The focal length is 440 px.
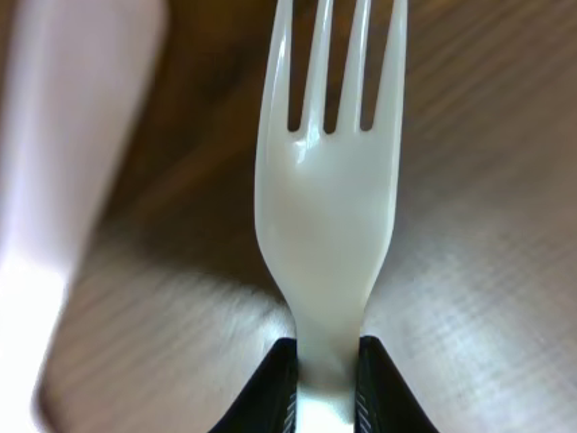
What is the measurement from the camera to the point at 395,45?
83 mm

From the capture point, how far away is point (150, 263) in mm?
102

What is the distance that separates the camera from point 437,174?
9.3cm

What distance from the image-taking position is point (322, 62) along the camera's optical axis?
0.085 meters

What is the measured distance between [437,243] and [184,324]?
63 mm

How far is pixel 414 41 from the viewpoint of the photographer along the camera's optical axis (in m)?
0.083

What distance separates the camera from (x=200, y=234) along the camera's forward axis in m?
0.099

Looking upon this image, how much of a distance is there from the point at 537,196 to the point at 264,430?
75 mm

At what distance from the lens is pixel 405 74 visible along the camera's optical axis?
0.085 metres

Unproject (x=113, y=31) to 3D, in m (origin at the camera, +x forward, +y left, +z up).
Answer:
(0.085, 0.033, 0.035)

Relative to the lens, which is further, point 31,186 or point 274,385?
point 31,186

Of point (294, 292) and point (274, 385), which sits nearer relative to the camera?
point (274, 385)

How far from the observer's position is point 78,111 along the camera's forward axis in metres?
0.090

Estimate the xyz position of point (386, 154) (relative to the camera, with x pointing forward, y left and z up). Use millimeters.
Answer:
(90, -20, 13)

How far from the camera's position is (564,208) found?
94mm

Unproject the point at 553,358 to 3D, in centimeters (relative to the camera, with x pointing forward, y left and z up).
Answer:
(10.9, -6.9, -3.7)

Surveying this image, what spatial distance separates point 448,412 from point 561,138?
3.01 inches

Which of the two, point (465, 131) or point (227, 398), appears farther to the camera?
point (227, 398)

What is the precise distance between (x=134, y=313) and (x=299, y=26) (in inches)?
2.94

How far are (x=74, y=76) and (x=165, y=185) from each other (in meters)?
0.027

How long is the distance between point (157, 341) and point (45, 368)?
2.9 cm
